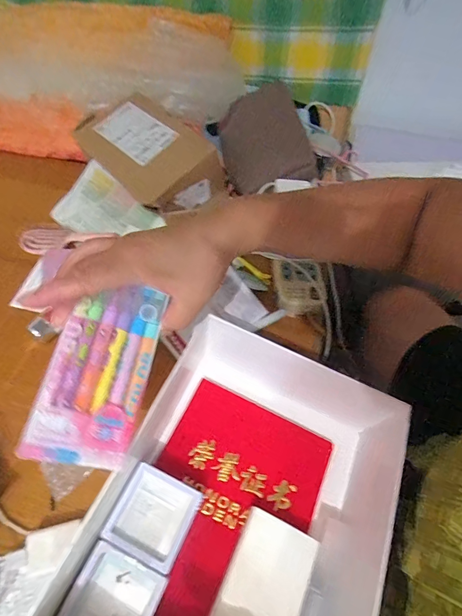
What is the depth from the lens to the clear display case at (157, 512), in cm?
34.4
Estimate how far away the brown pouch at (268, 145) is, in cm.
59.5
